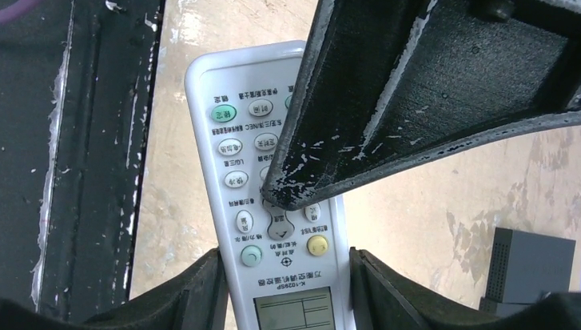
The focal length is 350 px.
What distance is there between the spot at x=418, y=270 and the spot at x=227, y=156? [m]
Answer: 0.381 m
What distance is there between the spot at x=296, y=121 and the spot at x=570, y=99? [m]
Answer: 0.065 m
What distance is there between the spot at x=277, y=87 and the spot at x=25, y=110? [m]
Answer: 0.241 m
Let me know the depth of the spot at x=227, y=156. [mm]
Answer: 117 mm
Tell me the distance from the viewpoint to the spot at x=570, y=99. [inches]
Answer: 3.0 in
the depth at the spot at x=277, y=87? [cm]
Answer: 11.3 cm
